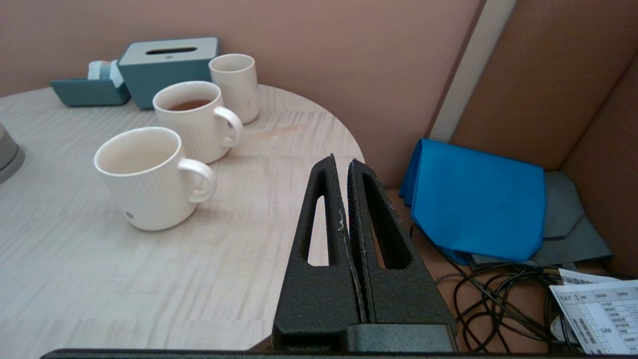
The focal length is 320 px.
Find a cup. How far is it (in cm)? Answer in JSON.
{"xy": [149, 179], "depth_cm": 34.3}
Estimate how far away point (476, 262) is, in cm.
67.9
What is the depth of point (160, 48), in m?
0.613
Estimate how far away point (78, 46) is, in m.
0.672
